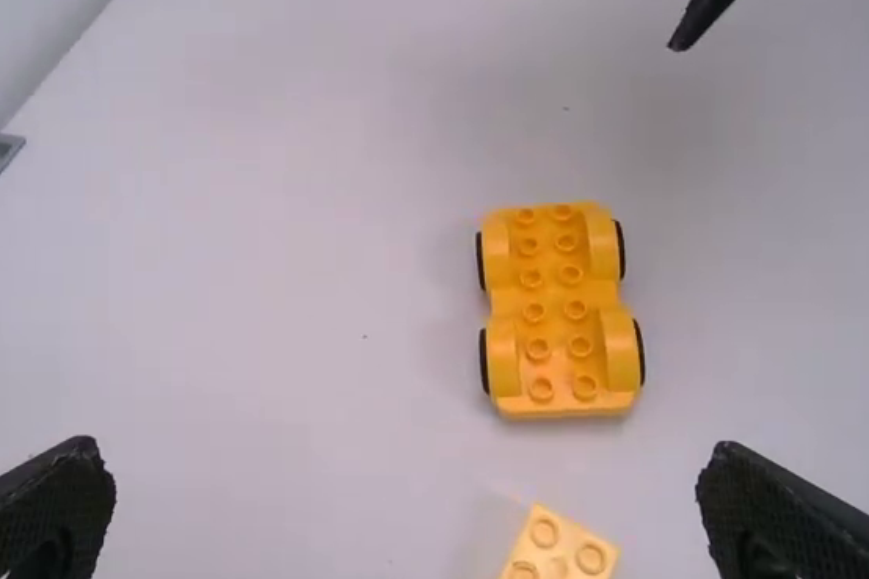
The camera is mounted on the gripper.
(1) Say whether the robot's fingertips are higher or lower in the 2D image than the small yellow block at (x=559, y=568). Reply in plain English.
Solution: The robot's fingertips are higher in the 2D image.
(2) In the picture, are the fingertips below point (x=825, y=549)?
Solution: No.
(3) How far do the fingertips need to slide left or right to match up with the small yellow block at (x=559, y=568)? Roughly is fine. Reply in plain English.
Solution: The sideways correction needed to align the end effector with the small yellow block at (x=559, y=568) is 51 millimeters right.
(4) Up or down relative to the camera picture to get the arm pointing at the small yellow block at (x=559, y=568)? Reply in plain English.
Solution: Seen from the hand camera, aiming at the small yellow block at (x=559, y=568) calls for a shift down.
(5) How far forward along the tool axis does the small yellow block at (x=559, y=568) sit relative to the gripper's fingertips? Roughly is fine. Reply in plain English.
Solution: Projected onto the approach axis, the distance from the fingertips to the small yellow block at (x=559, y=568) comes to 61 millimeters.
